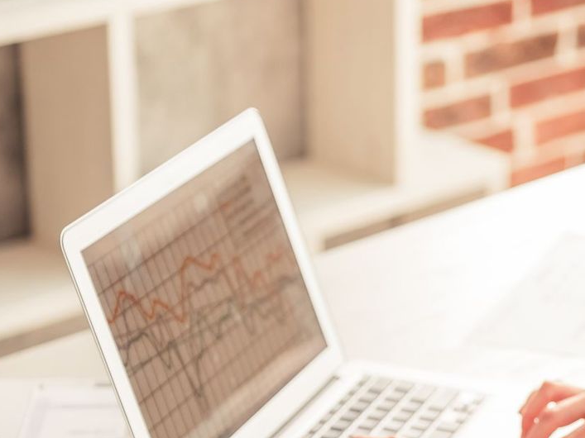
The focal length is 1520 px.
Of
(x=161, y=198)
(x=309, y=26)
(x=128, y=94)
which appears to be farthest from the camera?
(x=309, y=26)

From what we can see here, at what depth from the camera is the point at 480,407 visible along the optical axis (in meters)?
1.46

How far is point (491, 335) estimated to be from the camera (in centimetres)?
162

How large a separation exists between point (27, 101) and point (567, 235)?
3.46 feet

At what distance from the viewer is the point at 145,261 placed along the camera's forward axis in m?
1.29

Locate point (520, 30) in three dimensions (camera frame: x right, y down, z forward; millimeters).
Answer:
(485, -403, 3217)

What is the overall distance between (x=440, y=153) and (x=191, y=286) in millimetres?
1634

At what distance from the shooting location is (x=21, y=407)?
59.2 inches

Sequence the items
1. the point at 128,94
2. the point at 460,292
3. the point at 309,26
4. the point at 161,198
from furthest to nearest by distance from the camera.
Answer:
1. the point at 309,26
2. the point at 128,94
3. the point at 460,292
4. the point at 161,198

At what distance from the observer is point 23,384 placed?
155cm

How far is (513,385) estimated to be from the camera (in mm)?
1498

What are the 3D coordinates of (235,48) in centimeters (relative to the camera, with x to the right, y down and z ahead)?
(-10, -31, 279)

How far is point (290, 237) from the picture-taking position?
1.50 metres

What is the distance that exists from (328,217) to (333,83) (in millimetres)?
323

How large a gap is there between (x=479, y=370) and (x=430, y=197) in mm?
1217

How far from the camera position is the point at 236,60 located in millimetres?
2795

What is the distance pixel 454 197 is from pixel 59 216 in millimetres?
739

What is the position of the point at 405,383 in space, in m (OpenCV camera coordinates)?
(0.11, 0.16, 1.50)

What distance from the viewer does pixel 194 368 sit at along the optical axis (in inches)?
52.0

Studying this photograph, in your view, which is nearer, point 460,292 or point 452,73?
point 460,292

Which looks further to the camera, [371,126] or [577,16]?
[577,16]

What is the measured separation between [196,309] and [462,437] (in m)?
0.28

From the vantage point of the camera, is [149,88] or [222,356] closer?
[222,356]
